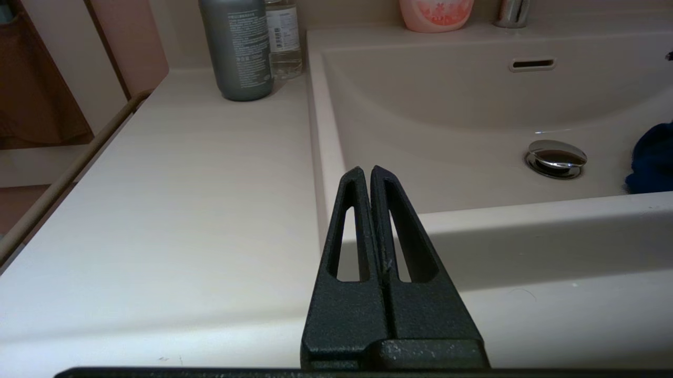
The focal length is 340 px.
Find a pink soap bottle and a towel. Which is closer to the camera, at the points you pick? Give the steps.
Pink soap bottle: at (433, 16), depth ≈ 46.3 cm
Towel: at (650, 179), depth ≈ 35.6 cm
Depths: 35.6 < 46.3
Closer to the camera: towel
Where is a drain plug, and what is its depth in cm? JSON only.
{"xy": [554, 158], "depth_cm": 41.7}
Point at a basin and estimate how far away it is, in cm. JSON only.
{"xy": [435, 105], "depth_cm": 47.1}
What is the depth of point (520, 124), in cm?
49.2
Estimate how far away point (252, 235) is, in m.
0.258
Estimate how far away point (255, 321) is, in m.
0.203
